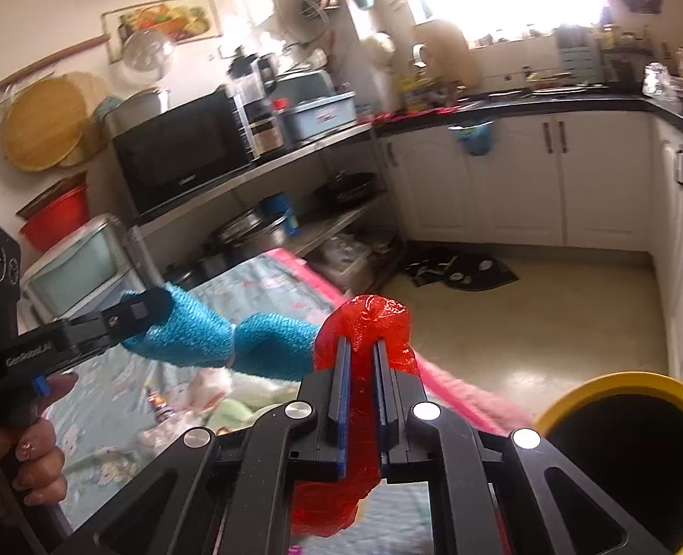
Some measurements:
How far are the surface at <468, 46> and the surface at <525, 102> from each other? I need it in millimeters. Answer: 697 mm
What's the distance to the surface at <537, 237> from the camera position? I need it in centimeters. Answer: 125.1 cm
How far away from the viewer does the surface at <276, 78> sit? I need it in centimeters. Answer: 107.0 cm
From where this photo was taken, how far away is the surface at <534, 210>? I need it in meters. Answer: 1.192 m
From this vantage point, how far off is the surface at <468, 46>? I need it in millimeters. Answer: 1358 mm
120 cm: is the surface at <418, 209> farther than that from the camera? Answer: yep
